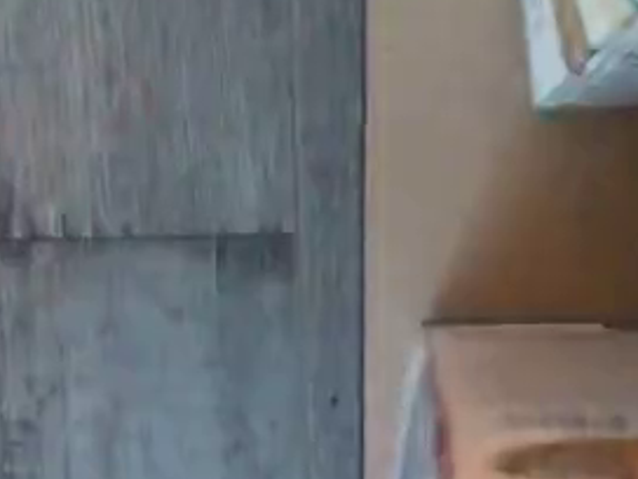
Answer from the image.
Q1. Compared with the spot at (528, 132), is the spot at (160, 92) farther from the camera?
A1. Yep.

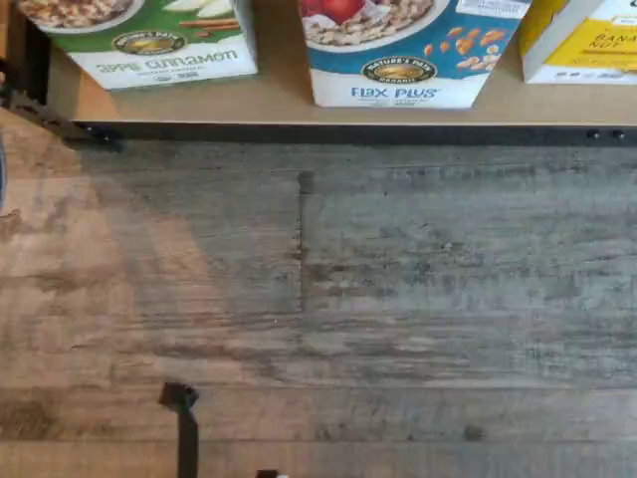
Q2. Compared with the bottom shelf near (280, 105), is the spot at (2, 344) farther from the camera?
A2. Yep.

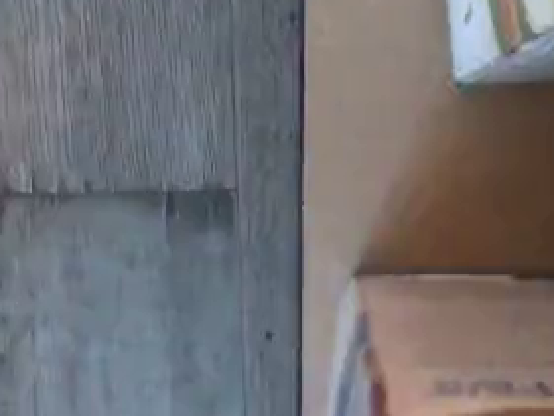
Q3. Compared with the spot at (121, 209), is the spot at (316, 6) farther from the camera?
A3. Nope.

